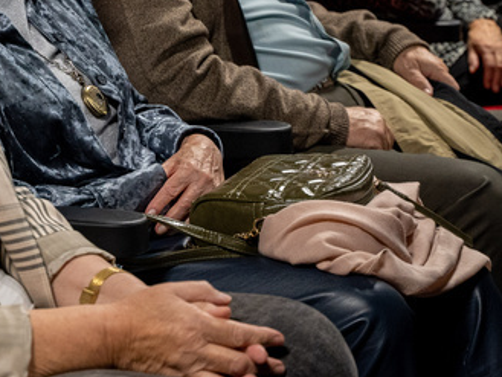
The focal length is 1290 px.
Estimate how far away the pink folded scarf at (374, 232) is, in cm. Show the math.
Edges: (282, 209), (490, 267)
Actual size ≈ 26.8 cm
Size in the image = √((490 − 282)² + (267 − 209)²) = 216 px
Depth = focal length × actual size / size in the image = 1290 × 26.8 / 216 = 160.1 cm
